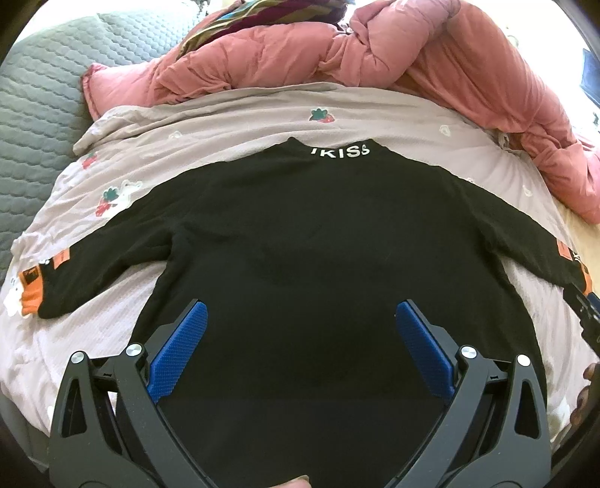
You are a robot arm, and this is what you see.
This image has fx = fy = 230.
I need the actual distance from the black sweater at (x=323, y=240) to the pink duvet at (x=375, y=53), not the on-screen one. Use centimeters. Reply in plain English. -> Just about 47.5 cm.
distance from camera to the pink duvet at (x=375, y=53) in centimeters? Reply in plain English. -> Roughly 37.9 cm from the viewpoint.
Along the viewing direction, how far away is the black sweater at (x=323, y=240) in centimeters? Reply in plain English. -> 23.6 cm or so.
